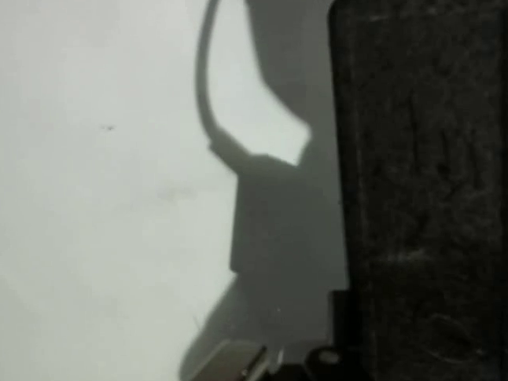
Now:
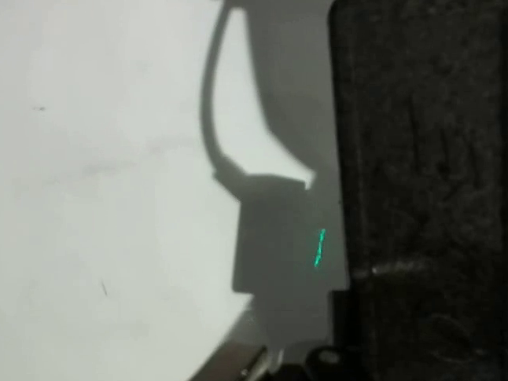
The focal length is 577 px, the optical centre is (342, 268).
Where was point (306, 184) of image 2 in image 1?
hidden
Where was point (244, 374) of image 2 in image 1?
on the gripper
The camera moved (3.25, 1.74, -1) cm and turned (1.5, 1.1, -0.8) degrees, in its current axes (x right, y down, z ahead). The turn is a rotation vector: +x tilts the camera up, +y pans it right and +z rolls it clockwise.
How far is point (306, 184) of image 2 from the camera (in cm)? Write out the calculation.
In image 1: hidden, so can't triangulate
Estimated depth ≈ 24.8 cm
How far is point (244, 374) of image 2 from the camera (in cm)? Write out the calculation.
In image 1: it moves with the camera, so can't triangulate
Estimated depth ≈ 11.3 cm
